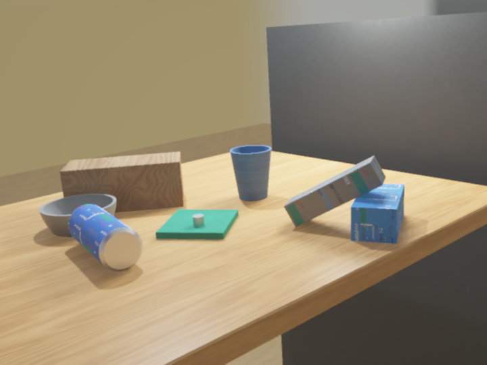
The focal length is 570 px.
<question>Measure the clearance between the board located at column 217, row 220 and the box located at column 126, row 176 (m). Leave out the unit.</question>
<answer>0.04</answer>
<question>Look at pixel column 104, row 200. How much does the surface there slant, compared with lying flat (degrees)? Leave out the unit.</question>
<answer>77</answer>
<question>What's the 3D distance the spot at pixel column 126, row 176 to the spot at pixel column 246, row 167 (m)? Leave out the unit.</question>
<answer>0.19</answer>
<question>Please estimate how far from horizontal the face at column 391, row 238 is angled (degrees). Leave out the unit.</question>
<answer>90</answer>
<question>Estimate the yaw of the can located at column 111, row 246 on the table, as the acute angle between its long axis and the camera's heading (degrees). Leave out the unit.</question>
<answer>31</answer>
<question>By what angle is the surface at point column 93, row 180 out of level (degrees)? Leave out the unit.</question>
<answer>90</answer>
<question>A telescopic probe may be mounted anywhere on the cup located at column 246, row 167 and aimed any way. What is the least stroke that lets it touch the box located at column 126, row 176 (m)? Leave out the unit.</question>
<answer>0.08</answer>
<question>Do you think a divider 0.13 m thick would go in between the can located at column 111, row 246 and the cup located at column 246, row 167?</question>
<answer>yes</answer>
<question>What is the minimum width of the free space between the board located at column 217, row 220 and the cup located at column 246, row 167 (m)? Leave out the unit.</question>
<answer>0.07</answer>
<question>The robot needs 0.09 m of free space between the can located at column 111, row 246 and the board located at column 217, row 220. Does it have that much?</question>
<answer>no</answer>
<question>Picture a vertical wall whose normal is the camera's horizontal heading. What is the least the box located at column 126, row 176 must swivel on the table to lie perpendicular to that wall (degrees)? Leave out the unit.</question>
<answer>85</answer>
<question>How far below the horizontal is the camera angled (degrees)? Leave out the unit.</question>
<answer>15</answer>
